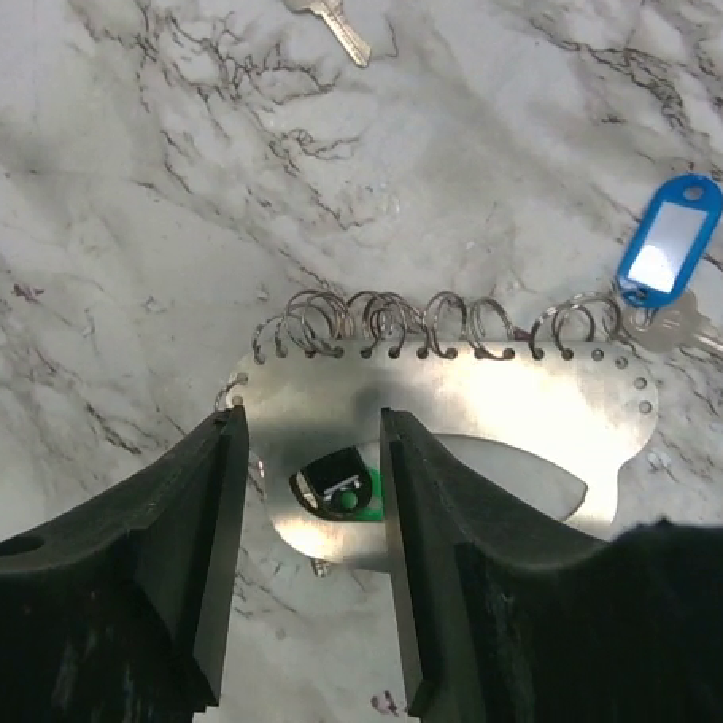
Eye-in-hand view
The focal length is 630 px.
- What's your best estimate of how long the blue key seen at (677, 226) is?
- Estimated 4.9 centimeters.
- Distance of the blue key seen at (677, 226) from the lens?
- About 21.3 centimeters.
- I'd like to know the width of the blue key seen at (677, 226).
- 2.2 centimeters, roughly.
